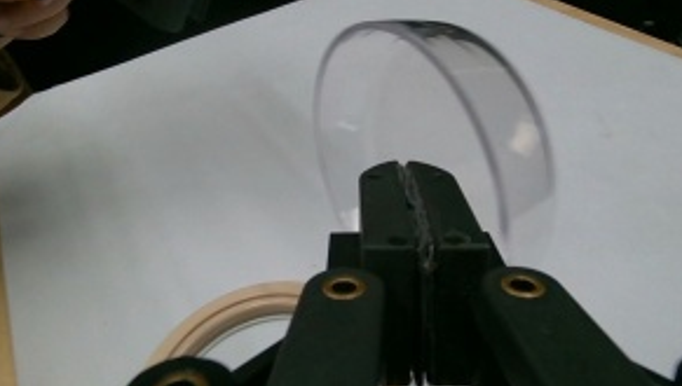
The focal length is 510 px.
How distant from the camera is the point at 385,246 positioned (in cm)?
7.7

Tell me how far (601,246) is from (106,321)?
0.274 metres

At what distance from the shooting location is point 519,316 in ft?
0.205

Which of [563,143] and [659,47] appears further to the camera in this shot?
[659,47]

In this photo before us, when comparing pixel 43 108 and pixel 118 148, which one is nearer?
pixel 118 148

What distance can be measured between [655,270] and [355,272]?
25.3cm

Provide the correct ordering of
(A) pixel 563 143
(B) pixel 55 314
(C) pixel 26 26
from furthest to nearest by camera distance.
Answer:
(A) pixel 563 143 → (B) pixel 55 314 → (C) pixel 26 26

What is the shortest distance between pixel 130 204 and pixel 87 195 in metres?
0.036

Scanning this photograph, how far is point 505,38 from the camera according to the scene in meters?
0.448

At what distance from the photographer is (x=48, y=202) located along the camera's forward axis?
36.0 centimetres

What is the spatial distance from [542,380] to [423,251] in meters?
0.030

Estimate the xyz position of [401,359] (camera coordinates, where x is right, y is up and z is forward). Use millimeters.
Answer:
(9, -25, 78)

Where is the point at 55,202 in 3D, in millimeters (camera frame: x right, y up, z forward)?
(-197, -6, 359)

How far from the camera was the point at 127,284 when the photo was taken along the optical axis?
0.988 ft

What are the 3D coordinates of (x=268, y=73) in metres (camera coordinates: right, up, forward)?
(-0.064, 0.106, 0.450)

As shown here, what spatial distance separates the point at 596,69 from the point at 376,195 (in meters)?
0.378

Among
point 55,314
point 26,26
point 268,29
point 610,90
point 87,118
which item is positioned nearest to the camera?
point 26,26

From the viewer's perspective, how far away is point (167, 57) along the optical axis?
0.494 metres

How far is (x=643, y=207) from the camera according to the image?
0.294 m

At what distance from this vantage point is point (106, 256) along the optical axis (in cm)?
31.9

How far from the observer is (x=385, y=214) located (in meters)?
0.088

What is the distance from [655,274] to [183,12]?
0.268 m

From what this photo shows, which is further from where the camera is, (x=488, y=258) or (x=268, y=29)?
(x=268, y=29)
